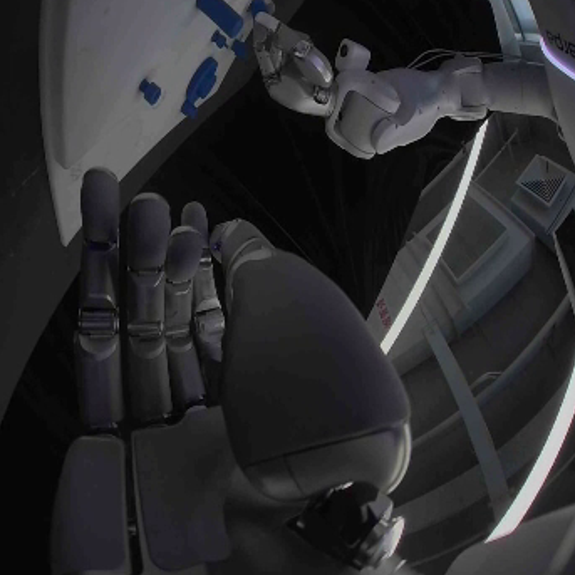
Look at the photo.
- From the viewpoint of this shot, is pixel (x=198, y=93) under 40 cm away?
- Yes.
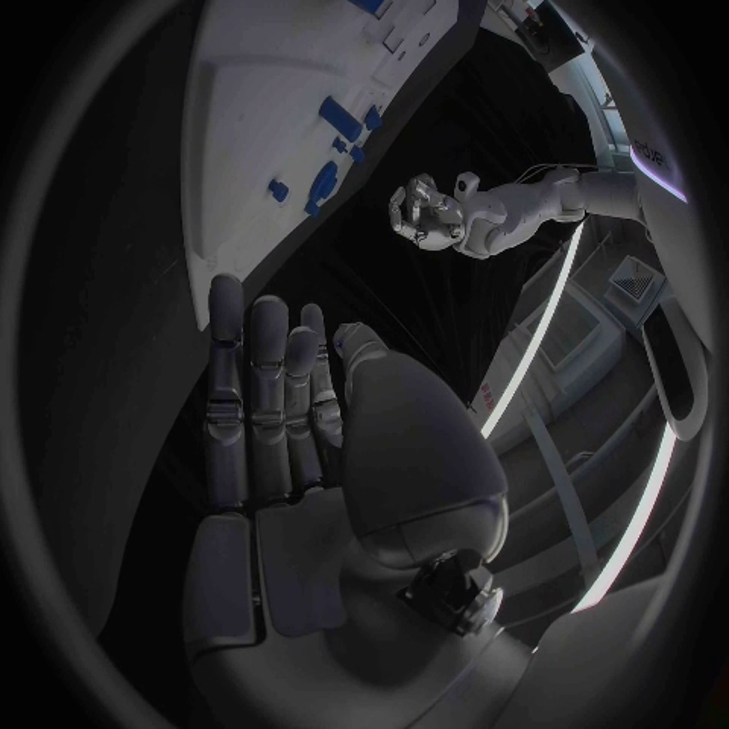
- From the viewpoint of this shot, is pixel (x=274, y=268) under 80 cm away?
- Yes.
